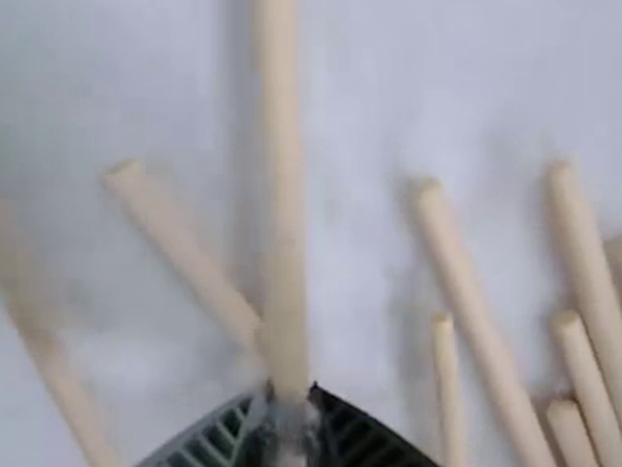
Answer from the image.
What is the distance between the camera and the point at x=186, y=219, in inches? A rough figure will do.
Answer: about 5 inches
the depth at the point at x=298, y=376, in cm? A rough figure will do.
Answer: about 13 centimetres
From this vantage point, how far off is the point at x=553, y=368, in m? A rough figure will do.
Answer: about 0.13 metres
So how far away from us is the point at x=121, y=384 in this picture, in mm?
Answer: about 139 millimetres
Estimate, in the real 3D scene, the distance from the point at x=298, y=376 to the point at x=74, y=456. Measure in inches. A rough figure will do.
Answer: about 2 inches
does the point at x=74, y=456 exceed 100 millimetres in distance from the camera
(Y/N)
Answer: Y
